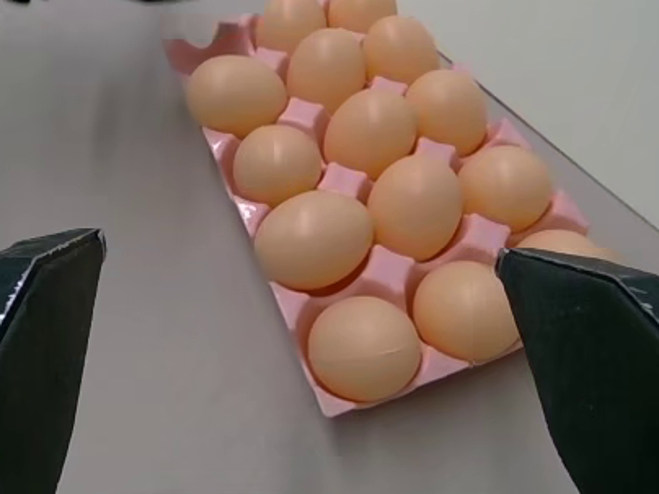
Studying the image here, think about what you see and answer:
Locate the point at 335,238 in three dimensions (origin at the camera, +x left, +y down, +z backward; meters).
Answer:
(-0.002, -0.004, -0.256)

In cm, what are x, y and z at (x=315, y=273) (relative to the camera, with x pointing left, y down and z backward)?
(0.6, 1.0, -25.6)

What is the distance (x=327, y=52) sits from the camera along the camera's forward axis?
1.053 feet

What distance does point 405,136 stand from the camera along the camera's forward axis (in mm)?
294

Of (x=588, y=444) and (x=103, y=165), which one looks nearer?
(x=588, y=444)

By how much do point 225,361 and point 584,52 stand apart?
28.7cm

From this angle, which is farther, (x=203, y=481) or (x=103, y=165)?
(x=103, y=165)

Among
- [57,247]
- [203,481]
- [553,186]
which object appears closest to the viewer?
[57,247]

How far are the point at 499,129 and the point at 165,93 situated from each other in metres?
0.185

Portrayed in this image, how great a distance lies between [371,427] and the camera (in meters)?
0.259

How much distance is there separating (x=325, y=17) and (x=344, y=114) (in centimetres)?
9.5

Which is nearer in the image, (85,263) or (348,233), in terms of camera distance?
(85,263)

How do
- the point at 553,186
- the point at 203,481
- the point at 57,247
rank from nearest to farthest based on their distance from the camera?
the point at 57,247 < the point at 203,481 < the point at 553,186

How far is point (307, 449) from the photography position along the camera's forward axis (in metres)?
0.252

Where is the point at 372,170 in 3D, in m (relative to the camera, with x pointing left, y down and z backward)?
(-0.019, -0.035, -0.295)

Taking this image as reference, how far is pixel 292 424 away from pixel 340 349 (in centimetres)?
4.2

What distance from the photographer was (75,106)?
0.352 m

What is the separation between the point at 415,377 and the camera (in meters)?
0.238

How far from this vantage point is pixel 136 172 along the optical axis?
32.9 cm

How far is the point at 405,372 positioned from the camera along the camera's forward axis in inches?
9.20

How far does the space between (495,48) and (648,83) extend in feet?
0.287

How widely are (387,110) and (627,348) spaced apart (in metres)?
0.230

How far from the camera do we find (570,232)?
273 millimetres
